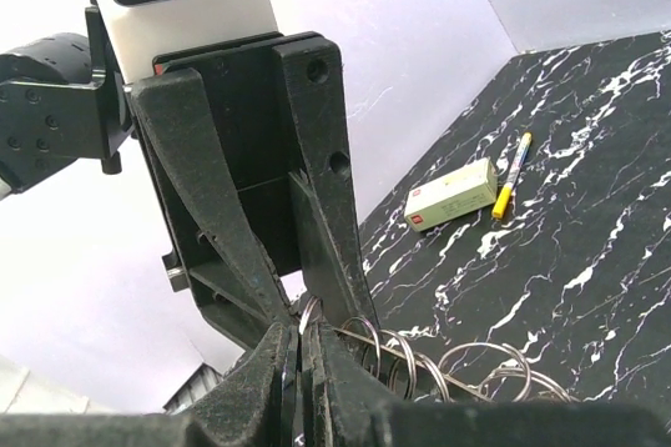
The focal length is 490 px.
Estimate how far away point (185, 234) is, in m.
0.19
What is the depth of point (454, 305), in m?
0.52
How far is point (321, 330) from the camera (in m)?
0.14
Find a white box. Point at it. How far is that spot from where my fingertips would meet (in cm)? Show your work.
Where the fingertips would meet: pixel (285, 324), depth ≈ 14.9 cm
White box: pixel (465, 190), depth ≈ 57.7 cm
Ahead = object depth - fingertip depth = 57.7 - 14.9 = 42.8 cm
Right of the fingertips ≈ 18.8 cm
Down from the fingertips ≈ -11.0 cm
Straight-line distance = √(ahead² + right² + down²) = √(42.8² + 18.8² + (-11.0)²) = 48.0 cm
